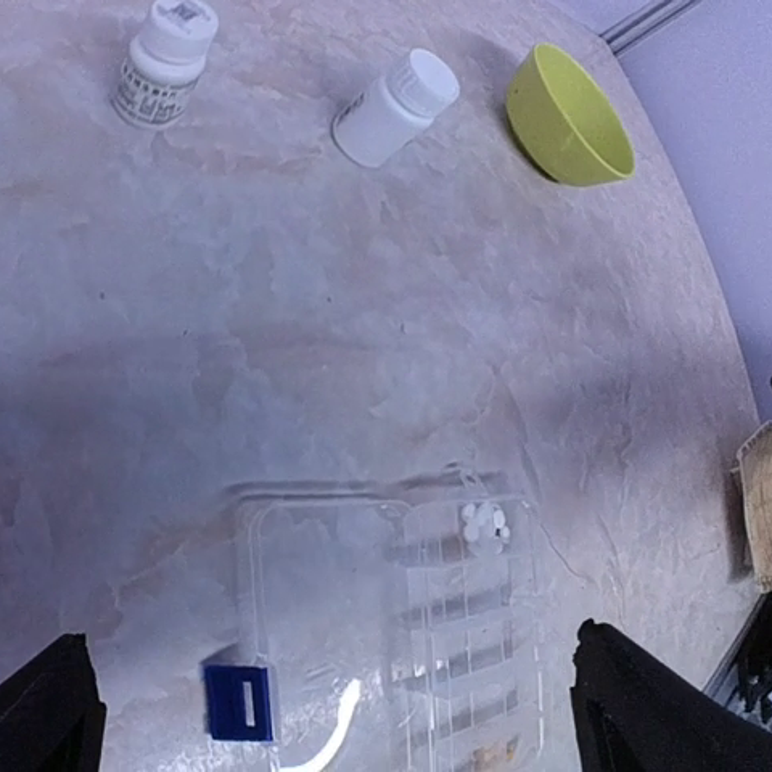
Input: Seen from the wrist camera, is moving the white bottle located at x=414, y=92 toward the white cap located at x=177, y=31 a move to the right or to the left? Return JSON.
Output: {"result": "left"}
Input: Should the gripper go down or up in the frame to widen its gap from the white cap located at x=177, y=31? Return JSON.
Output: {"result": "down"}
